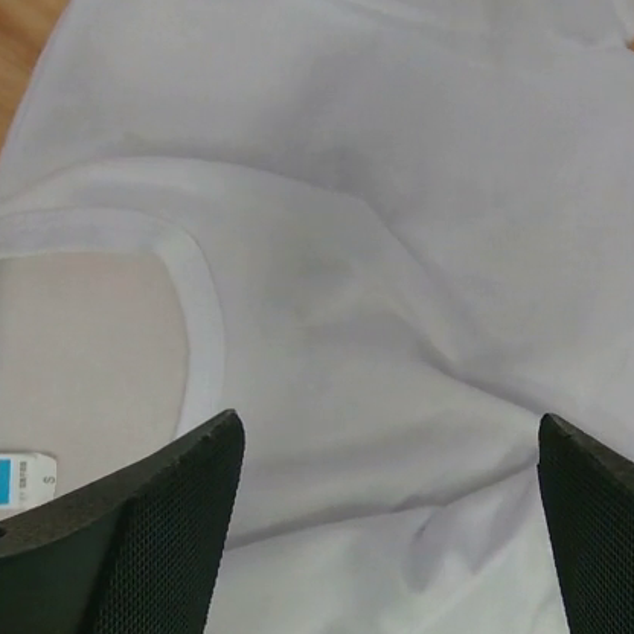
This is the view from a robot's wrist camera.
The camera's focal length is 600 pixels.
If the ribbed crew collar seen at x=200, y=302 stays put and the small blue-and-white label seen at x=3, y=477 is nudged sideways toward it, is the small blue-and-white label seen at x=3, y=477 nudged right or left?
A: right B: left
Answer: A
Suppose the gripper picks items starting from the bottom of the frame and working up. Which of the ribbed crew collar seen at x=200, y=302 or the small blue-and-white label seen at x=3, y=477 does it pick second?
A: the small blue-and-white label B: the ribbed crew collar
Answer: B
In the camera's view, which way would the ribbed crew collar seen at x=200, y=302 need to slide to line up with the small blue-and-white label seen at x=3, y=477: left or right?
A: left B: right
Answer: A
